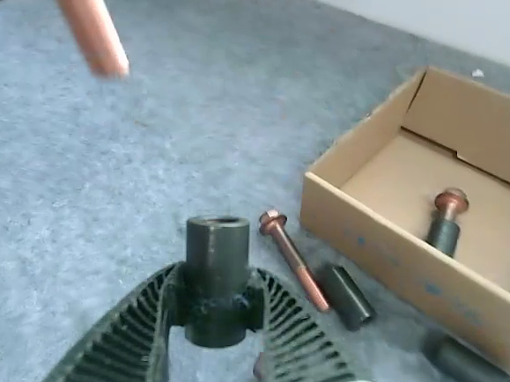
Which side of the image, left or right, is nearer to the cardboard box located at (x=439, y=135)?
right

If the photo were flipped horizontally, which side would the copper-coloured hex-head bolt located at (x=452, y=202) be on, left or right?
left

Suppose the copper-coloured hex-head bolt located at (x=452, y=202) and a cup placed at the exact middle of the image trade positions. Which way does the cup travel, left or right?
right

